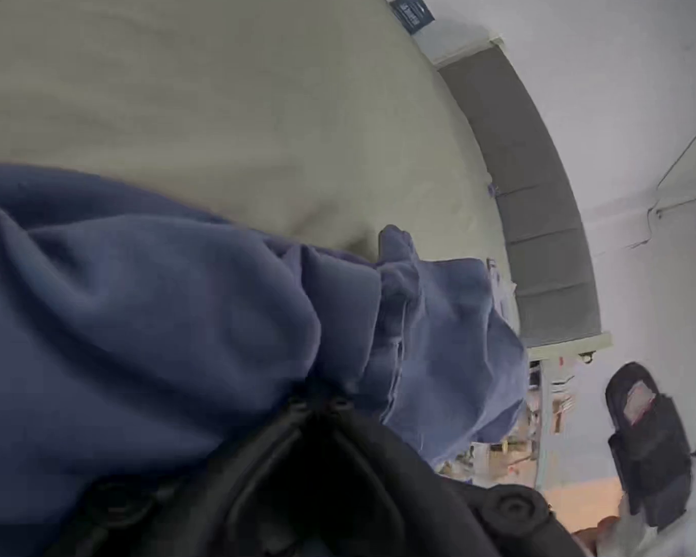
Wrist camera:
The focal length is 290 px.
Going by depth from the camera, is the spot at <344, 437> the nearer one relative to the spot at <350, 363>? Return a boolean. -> true
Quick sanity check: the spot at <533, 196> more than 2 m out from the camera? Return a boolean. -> false
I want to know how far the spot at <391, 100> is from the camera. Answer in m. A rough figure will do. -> Around 0.29 m.
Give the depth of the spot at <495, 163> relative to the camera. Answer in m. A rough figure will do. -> Around 0.84 m.
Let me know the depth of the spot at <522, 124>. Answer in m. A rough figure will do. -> The spot at <522, 124> sits about 0.79 m away.
